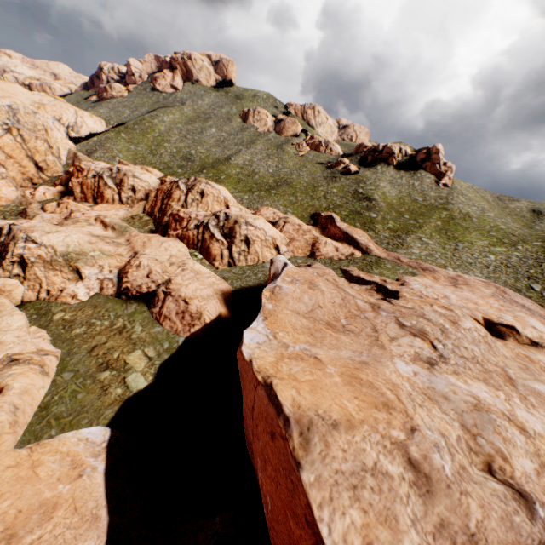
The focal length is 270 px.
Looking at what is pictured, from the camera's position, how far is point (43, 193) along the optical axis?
5484 cm

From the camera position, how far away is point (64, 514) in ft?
42.3

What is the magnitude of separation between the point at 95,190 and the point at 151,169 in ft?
56.3

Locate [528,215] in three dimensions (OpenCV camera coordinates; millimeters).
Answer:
(61274, -13560, 65250)

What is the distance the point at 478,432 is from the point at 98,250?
1582 inches

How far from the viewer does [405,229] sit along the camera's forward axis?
4956 centimetres

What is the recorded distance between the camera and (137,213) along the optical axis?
5166cm

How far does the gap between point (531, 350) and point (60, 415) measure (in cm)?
3928

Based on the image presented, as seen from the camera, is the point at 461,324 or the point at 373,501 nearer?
the point at 373,501

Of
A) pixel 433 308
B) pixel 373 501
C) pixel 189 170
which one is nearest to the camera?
pixel 373 501

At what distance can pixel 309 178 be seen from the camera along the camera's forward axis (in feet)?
236

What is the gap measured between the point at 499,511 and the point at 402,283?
74.9 ft

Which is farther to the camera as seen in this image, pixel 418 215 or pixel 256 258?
pixel 418 215

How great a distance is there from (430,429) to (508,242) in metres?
49.2

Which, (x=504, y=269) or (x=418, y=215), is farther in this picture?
(x=418, y=215)

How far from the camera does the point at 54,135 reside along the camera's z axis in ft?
216

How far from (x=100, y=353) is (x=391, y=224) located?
49190 mm

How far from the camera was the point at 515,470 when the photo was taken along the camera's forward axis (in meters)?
12.7

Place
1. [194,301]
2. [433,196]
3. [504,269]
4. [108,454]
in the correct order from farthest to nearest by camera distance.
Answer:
[433,196] > [504,269] > [194,301] > [108,454]

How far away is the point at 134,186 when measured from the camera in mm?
54875

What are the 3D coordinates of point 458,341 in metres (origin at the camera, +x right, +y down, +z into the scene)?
(14.01, 5.23, 20.52)

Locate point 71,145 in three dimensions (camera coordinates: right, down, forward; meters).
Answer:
(-52.20, -33.00, 70.62)

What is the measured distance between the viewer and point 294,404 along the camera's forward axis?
1209 centimetres
